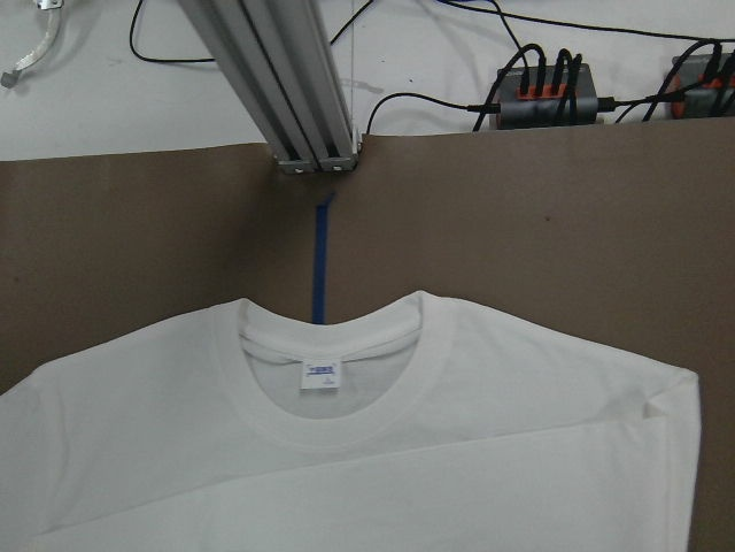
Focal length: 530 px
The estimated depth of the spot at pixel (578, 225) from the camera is 42 cm.
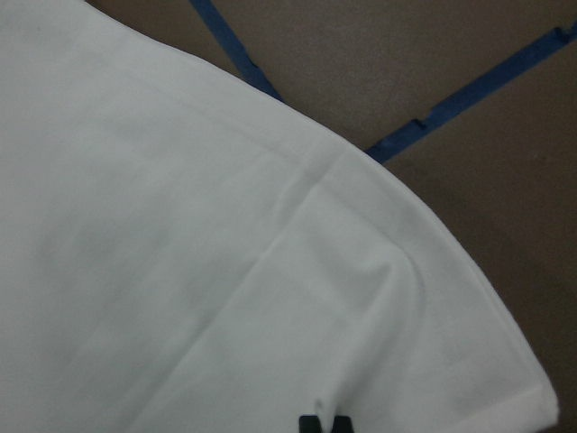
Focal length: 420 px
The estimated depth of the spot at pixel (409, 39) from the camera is 20 cm.
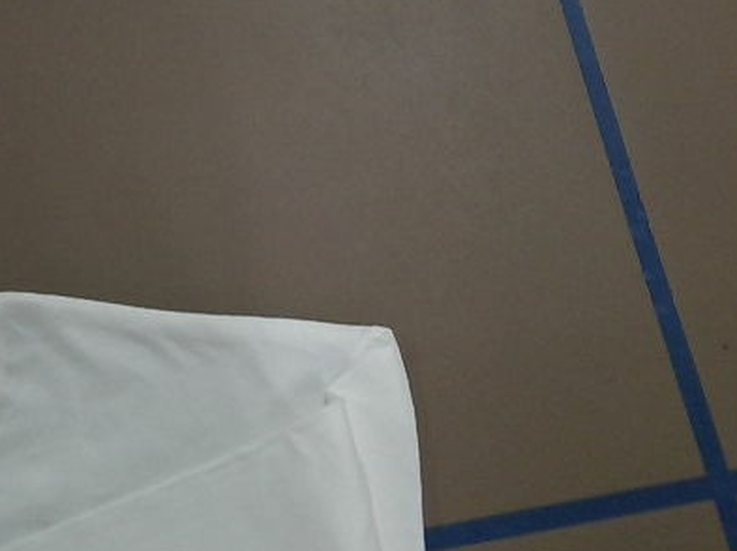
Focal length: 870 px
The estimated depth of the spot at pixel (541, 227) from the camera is 42 cm.
